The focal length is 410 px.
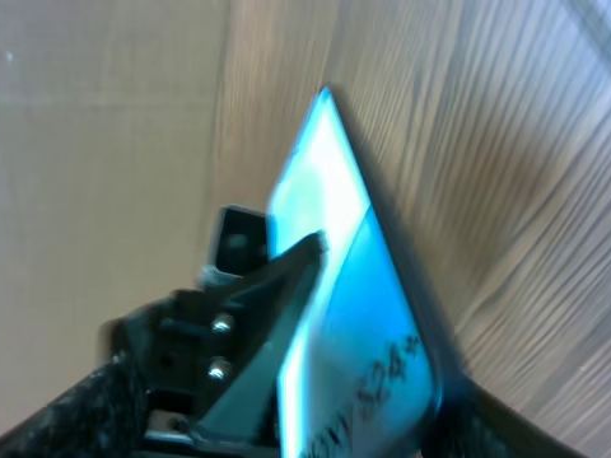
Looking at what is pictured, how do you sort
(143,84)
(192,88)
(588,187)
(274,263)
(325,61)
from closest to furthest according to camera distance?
1. (274,263)
2. (588,187)
3. (325,61)
4. (143,84)
5. (192,88)

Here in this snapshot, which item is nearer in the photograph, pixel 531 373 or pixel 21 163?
pixel 531 373

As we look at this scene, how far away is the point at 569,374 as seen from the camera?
0.30 metres

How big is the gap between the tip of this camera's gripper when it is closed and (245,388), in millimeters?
58

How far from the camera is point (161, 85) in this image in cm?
45.0

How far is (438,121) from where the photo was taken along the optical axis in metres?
0.32

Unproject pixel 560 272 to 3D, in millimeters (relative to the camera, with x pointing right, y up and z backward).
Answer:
(175, -30, -289)

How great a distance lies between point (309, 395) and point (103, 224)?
1.436 ft

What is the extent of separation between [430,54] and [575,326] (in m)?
0.22

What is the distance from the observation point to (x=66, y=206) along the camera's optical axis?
44.4 centimetres

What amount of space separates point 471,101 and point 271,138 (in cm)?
22.1

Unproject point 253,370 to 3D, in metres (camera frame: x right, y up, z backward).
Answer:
(-0.018, -0.050, -0.145)

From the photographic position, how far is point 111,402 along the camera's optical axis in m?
0.07

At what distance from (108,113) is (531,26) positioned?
1.266 feet

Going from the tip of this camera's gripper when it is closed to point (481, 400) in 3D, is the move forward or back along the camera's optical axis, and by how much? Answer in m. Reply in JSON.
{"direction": "back", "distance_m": 0.022}

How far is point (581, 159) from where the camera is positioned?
0.27 meters

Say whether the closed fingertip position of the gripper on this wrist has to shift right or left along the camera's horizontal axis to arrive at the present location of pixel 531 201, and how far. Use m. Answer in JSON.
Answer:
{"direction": "right", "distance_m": 0.161}

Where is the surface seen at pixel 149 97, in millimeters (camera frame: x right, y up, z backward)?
(-173, 146, -448)

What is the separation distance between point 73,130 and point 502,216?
40.4cm

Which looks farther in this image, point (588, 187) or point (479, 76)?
point (479, 76)

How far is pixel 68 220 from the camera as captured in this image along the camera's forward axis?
0.45m

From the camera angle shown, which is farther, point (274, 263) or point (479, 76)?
point (479, 76)

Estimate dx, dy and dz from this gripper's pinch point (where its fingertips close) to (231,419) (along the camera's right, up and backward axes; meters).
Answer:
(-0.022, -0.034, -0.052)

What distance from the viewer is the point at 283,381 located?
0.491 ft

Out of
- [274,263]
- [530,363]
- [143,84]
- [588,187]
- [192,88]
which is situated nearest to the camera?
[274,263]

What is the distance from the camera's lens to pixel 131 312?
0.59 metres

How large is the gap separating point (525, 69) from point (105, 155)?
404mm
